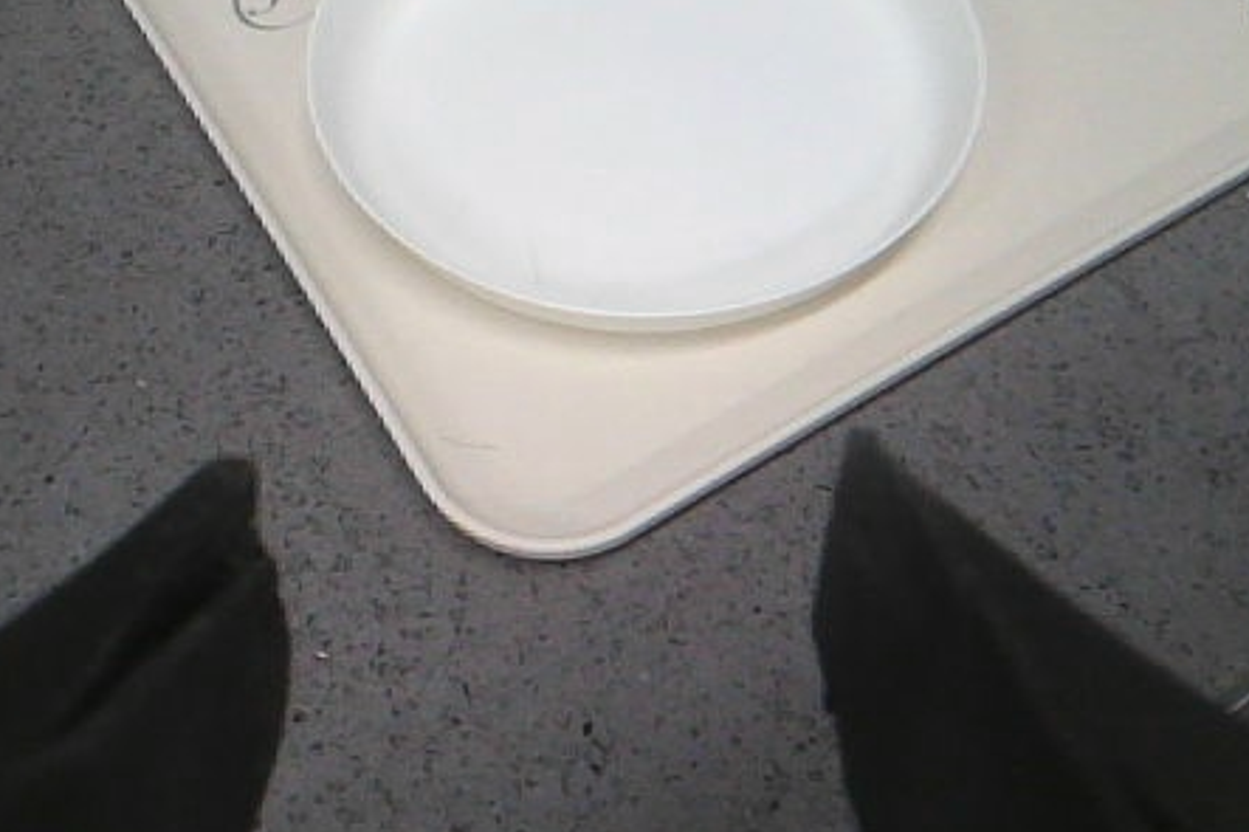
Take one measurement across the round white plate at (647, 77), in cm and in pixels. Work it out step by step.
Real span ≈ 18.0 cm
Edge pixels: (308, 80), (982, 80)
Apparent span = 982 - 308 = 674 px
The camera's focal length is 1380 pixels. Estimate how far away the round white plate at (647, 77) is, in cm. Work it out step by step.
Distance from the camera = focal length × real span / apparent span = 1380 × 18.0 / 674 = 36.9 cm
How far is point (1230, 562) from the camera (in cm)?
29.9
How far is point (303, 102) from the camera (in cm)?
39.1
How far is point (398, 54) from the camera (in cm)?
39.8
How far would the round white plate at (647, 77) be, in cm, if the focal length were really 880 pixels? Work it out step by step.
Distance from the camera = focal length × real span / apparent span = 880 × 18.0 / 674 = 23.5 cm
